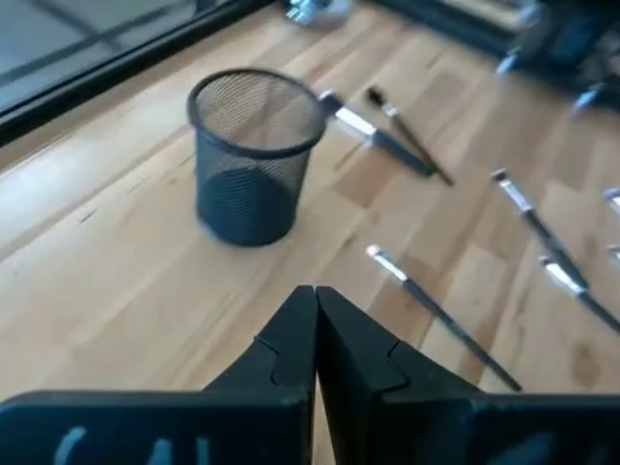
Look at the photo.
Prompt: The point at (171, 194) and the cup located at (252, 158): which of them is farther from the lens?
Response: the point at (171, 194)

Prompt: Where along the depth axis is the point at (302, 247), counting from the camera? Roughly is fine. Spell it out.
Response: thirty-three centimetres

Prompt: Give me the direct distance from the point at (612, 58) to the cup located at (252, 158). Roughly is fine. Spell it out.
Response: fifty-seven centimetres

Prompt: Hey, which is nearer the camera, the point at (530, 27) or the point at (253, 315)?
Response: the point at (253, 315)

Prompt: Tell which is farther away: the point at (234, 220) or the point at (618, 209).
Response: the point at (618, 209)

